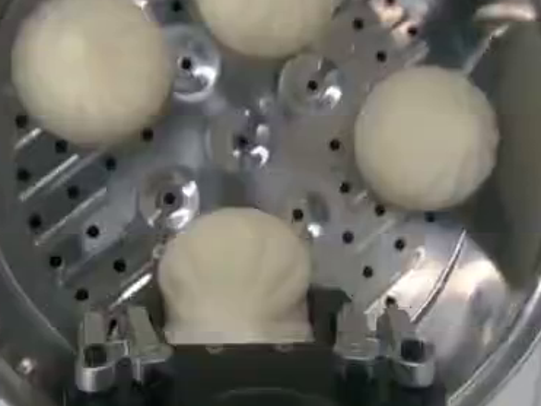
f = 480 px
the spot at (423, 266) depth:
0.283 metres
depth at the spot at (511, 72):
0.248 metres
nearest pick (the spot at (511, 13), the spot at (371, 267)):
the spot at (511, 13)
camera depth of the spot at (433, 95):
0.244 metres
